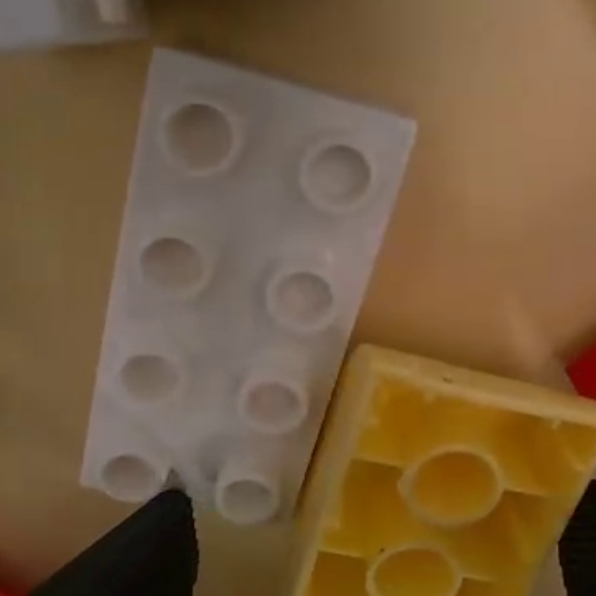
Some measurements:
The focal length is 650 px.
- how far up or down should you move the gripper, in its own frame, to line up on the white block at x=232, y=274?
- up by 39 mm
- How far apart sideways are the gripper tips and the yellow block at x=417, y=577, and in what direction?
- right by 5 mm
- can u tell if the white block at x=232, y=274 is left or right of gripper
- left
